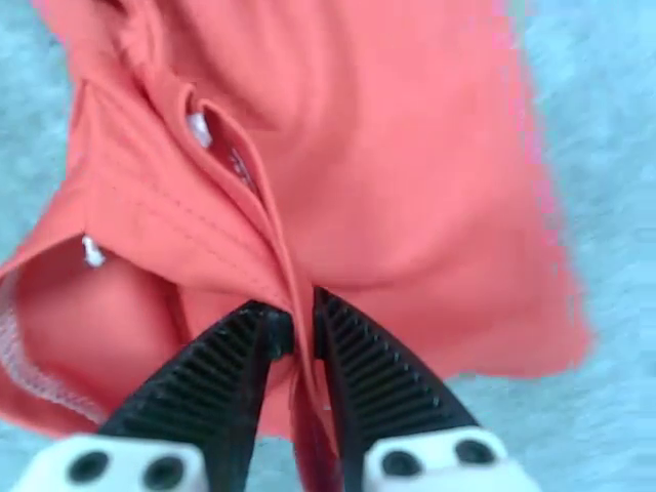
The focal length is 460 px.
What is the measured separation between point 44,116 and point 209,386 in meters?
0.111

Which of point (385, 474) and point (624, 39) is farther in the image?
point (624, 39)

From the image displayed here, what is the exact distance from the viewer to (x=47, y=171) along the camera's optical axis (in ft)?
0.507

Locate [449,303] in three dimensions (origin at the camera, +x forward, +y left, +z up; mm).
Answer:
(171, -47, -24)

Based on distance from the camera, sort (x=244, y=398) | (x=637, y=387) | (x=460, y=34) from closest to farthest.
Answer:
(x=244, y=398), (x=460, y=34), (x=637, y=387)

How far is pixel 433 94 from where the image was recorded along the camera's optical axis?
6.00 inches

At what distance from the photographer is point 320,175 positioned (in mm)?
154

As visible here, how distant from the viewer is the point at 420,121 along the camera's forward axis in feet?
0.506

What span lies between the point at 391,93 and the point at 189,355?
0.102 metres

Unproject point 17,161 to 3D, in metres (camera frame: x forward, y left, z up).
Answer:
(0.153, 0.099, 0.025)

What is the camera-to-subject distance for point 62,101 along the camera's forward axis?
5.83 inches

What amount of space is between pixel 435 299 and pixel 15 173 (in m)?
0.149

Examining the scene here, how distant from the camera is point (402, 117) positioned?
0.153 m

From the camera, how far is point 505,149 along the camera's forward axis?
159mm

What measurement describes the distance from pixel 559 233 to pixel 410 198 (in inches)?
2.42

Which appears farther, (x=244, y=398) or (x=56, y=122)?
(x=56, y=122)

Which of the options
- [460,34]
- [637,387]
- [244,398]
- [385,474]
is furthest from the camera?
[637,387]

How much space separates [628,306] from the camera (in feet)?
0.631

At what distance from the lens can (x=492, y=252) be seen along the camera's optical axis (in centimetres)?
16.8

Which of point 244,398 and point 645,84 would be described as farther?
point 645,84

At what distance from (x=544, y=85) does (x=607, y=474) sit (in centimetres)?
18.9

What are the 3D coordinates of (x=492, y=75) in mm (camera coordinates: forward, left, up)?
(154, -56, 54)

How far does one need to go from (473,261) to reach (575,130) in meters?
0.058
